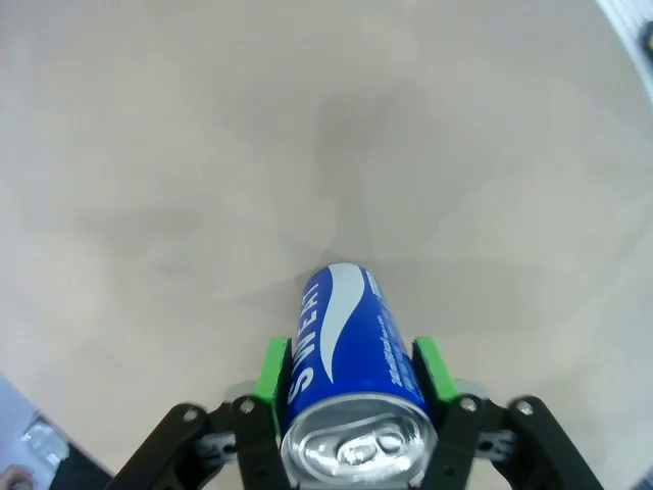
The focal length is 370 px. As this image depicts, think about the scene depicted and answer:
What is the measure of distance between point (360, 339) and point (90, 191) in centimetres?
19.4

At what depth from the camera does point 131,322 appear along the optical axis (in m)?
0.228

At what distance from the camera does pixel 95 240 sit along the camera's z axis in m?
0.211

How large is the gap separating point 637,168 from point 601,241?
7.2 cm

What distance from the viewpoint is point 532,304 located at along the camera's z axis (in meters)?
0.243

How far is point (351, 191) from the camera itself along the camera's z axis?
0.214 metres

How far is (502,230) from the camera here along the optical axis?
0.226m

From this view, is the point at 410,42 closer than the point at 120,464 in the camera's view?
Yes

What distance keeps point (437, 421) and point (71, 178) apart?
244 millimetres

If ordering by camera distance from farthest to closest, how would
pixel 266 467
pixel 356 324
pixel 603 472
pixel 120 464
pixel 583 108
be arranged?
pixel 603 472 → pixel 120 464 → pixel 583 108 → pixel 356 324 → pixel 266 467

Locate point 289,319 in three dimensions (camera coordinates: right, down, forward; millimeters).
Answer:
(-23, 43, 233)

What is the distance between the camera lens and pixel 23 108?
18.3 cm

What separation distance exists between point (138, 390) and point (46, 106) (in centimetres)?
21.6

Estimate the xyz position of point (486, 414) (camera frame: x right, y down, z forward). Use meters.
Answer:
(0.047, 0.048, 0.094)

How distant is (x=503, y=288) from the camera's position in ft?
0.779

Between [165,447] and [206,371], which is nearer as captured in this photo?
[165,447]

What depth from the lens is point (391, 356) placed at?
11.8cm

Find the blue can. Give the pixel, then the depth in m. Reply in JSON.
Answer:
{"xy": [348, 351], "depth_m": 0.117}
